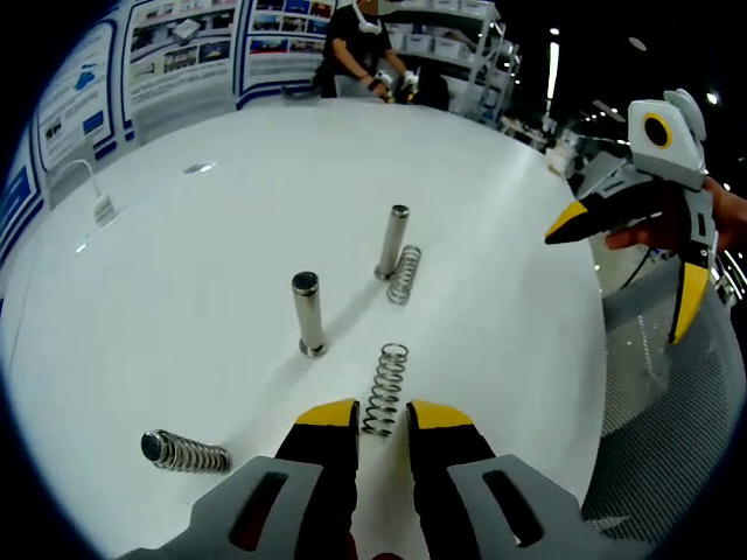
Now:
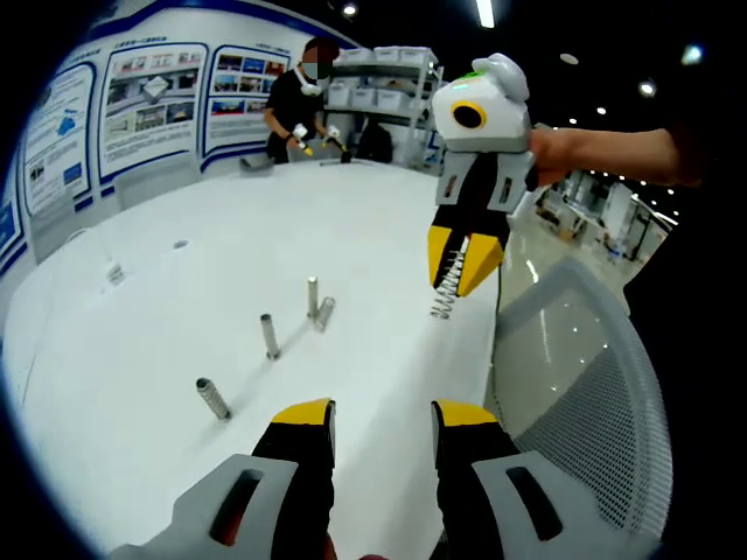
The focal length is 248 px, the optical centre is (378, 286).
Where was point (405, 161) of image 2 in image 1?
[462, 112]
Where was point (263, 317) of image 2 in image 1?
[299, 280]
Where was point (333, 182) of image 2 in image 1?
[391, 116]
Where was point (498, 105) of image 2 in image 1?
moved
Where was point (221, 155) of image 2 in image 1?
[260, 93]
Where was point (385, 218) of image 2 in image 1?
[461, 158]
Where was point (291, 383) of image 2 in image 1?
hidden
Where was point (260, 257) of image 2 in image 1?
[301, 181]
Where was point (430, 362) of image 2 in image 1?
[553, 369]
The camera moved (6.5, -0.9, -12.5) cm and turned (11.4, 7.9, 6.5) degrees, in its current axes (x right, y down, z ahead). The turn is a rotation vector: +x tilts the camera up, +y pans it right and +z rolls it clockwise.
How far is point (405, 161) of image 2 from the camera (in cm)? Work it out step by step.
In image 1: (462, 112)
Lens distortion: too large to triangulate
Depth ≈ 227.5 cm
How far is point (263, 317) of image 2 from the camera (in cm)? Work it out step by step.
In image 1: (299, 280)
Lens distortion: too large to triangulate
Depth ≈ 21.9 cm
